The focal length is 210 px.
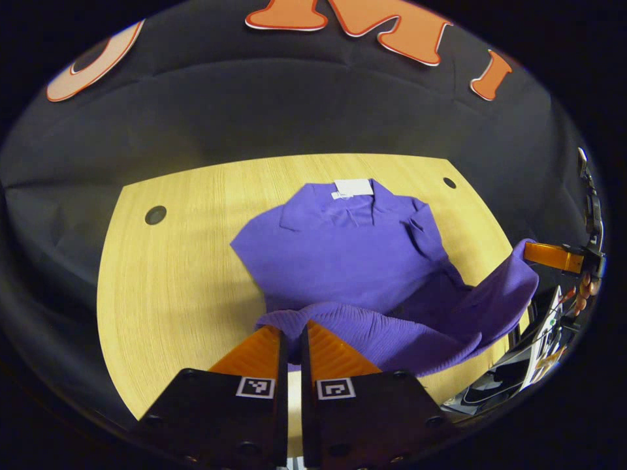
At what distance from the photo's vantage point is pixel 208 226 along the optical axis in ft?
1.213

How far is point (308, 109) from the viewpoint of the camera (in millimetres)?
383

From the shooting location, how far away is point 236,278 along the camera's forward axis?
323 millimetres

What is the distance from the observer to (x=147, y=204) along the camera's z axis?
1.223 feet

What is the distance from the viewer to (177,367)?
8.29 inches

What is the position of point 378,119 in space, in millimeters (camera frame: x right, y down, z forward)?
(173, -331, 440)

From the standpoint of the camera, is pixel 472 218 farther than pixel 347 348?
Yes

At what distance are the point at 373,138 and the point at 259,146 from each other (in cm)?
31.2

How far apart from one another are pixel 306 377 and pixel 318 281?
26.3 cm

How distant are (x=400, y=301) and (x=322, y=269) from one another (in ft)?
0.525

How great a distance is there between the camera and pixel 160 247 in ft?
1.063

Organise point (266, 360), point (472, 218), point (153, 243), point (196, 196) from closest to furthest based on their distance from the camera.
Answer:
point (266, 360) → point (153, 243) → point (196, 196) → point (472, 218)

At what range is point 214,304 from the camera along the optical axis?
0.290 m

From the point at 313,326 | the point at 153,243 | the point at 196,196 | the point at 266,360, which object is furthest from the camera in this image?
the point at 196,196

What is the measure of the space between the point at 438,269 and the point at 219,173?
0.561 m

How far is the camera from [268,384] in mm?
62

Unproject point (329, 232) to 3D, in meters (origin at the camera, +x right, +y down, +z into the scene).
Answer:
(0.030, -0.006, 0.393)

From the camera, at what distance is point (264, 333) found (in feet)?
0.385

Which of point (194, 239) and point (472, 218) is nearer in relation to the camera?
point (194, 239)

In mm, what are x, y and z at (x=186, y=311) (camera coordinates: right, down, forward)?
(-203, 140, 272)

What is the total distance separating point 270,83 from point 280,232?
1.107 feet

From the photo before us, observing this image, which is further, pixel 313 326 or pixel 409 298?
pixel 409 298

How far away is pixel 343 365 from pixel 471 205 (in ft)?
2.373
